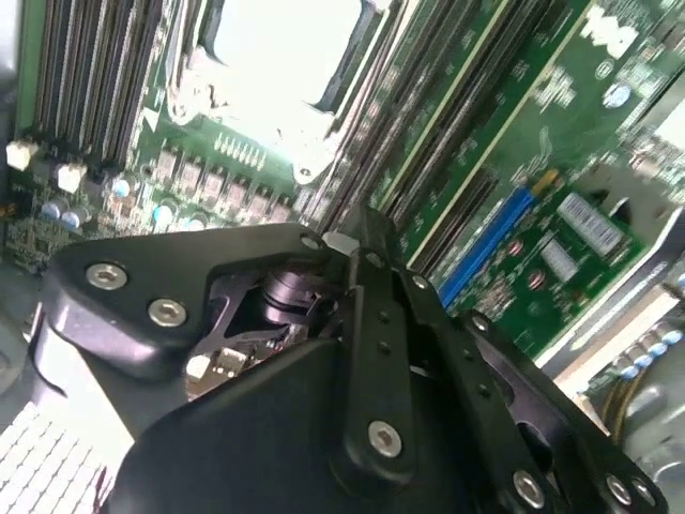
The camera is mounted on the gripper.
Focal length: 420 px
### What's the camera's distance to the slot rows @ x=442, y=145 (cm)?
17.2 cm

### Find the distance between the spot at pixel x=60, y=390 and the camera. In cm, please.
7.3 cm

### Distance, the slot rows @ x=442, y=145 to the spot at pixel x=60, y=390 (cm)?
15.0 cm

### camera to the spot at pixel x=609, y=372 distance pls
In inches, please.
9.0 in

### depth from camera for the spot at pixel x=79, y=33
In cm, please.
15.6 cm

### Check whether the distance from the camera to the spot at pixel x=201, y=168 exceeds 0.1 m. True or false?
true

